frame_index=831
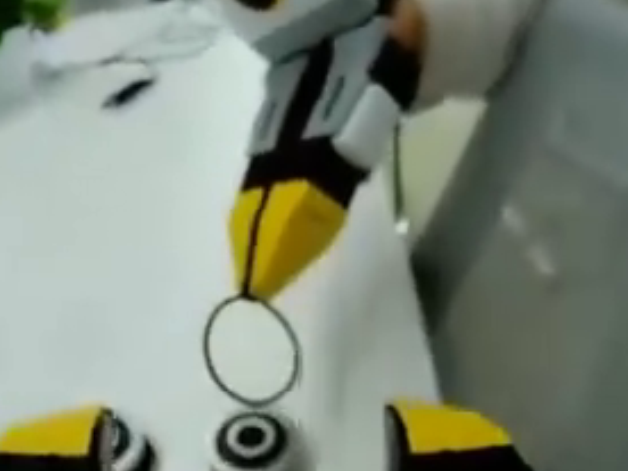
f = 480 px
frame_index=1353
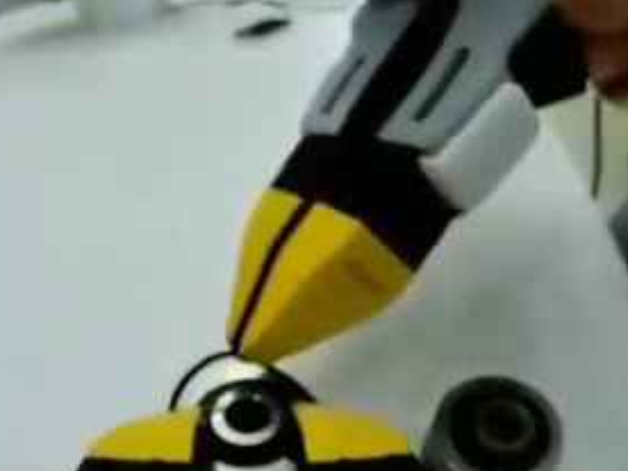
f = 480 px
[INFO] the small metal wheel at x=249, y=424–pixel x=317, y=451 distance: 43mm.
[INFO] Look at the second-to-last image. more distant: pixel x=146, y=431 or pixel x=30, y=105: Pixel x=30, y=105.
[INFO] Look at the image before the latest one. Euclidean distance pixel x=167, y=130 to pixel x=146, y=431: 394mm.
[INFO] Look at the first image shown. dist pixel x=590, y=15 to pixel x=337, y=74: 150mm.
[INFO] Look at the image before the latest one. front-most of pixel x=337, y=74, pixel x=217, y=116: Pixel x=337, y=74.
